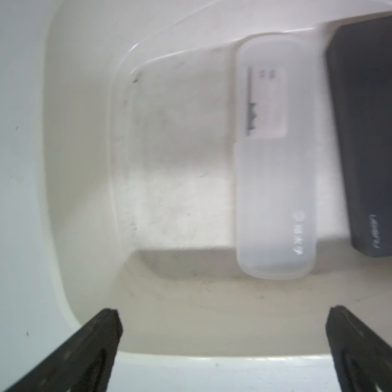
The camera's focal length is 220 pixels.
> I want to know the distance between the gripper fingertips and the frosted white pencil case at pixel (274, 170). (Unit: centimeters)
approx. 15.7 cm
